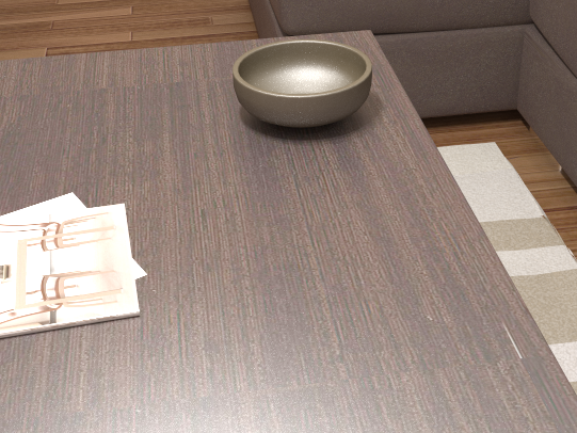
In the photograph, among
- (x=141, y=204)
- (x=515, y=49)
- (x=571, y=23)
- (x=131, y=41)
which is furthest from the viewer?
(x=131, y=41)

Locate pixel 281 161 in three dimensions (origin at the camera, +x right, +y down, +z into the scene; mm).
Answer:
(-11, -81, 1390)

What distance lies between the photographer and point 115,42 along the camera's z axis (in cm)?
325

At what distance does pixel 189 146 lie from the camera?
144 cm

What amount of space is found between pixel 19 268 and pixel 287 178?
0.39 m

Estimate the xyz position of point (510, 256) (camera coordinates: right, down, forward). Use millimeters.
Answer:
(496, 89, 2117)

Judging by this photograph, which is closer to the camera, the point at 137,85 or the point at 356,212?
the point at 356,212

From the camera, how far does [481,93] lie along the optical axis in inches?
101

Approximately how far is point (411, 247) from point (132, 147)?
485 mm

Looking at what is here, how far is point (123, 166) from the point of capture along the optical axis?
1391 mm

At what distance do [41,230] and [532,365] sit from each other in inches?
25.3

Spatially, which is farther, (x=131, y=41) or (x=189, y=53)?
(x=131, y=41)

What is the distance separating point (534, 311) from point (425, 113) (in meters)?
0.80

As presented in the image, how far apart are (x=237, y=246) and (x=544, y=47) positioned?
1.43 metres

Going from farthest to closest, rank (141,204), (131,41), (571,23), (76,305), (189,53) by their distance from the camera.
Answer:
(131,41) > (571,23) > (189,53) > (141,204) > (76,305)

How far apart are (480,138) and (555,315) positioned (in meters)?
0.77

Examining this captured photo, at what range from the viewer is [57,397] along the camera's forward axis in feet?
3.25

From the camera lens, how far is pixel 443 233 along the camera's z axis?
122cm

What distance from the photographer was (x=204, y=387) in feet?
3.27

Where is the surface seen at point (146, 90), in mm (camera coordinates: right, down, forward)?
(-243, -216, 1612)

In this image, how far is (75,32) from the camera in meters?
3.34

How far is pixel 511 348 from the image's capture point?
1.03 meters

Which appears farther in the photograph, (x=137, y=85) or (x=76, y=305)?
(x=137, y=85)
